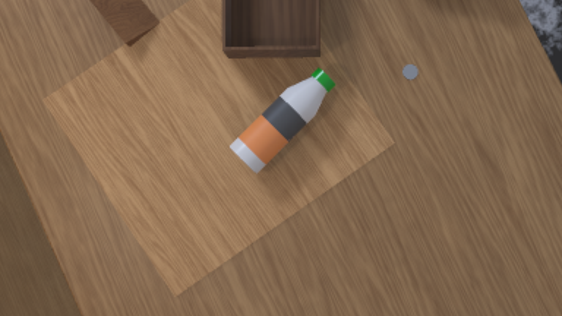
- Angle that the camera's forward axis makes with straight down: 5°
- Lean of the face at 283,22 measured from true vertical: 90°
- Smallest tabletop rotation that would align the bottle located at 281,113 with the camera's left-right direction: 45°
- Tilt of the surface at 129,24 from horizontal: 25°
